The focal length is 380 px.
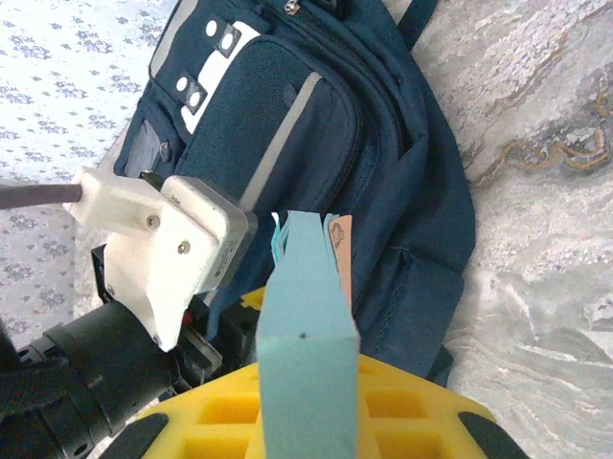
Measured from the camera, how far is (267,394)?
0.157 feet

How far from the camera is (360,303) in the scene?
0.236m

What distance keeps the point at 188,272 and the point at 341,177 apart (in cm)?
12.8

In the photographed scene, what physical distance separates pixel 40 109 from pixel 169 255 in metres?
0.674

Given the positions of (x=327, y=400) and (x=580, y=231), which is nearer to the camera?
(x=327, y=400)

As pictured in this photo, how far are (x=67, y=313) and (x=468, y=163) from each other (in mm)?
899

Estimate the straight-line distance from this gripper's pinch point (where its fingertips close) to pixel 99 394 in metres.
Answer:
0.104

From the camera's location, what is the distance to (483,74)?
22.8cm

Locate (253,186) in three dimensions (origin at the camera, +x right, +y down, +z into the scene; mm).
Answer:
(-39, -30, 262)

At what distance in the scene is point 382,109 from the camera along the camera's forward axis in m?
0.231

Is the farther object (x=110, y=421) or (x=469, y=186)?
(x=469, y=186)

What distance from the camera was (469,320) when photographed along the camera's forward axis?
21.6 centimetres

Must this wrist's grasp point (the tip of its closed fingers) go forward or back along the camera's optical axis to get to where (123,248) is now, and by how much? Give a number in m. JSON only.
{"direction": "forward", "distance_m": 0.065}

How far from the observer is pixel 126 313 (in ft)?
0.547

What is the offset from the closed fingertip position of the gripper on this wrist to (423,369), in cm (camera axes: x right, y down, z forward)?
(6.5, 4.5, 12.0)

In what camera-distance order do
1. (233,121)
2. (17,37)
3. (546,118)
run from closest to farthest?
(546,118) < (233,121) < (17,37)

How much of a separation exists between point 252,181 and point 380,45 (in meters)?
0.124

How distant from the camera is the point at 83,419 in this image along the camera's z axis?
0.144 meters

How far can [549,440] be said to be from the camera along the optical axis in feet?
0.597

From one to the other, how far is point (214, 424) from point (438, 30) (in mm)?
276

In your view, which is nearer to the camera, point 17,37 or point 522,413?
point 522,413

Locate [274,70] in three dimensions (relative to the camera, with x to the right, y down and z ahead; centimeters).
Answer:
(-2.4, -11.1, 26.1)

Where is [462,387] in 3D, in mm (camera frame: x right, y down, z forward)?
(88, 92, 214)

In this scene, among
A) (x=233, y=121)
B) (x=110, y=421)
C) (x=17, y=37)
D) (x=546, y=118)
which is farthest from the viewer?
(x=17, y=37)

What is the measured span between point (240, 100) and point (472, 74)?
0.158 meters

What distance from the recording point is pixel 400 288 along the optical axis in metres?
0.222

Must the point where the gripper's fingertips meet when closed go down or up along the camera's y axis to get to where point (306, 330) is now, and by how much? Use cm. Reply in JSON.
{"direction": "up", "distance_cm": 2.3}
